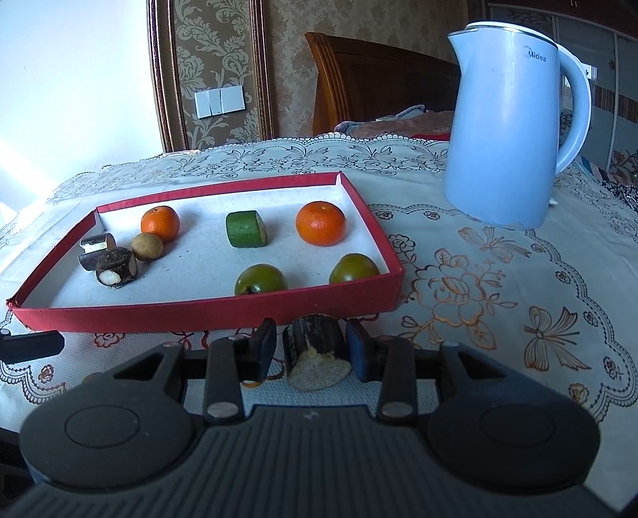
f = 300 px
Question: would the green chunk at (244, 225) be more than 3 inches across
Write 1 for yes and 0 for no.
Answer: 0

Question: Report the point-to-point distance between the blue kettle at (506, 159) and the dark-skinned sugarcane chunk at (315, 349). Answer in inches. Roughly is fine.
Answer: 11

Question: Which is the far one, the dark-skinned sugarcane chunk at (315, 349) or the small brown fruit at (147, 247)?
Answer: small brown fruit

